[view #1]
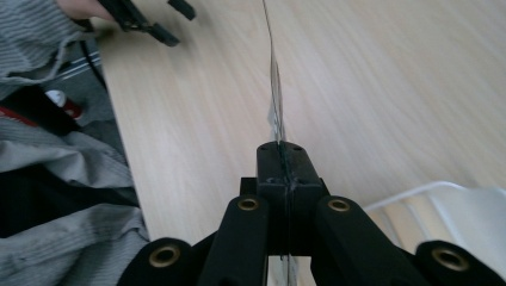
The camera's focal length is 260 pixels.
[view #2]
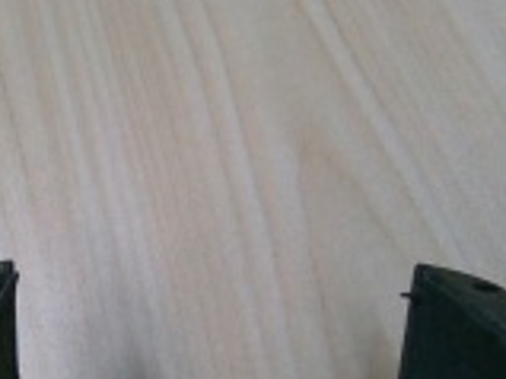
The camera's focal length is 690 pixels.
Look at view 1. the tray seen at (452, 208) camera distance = 0.271 meters
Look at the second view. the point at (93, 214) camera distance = 0.135 meters
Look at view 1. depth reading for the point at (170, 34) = 0.355 meters
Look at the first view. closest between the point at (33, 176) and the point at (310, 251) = the point at (310, 251)
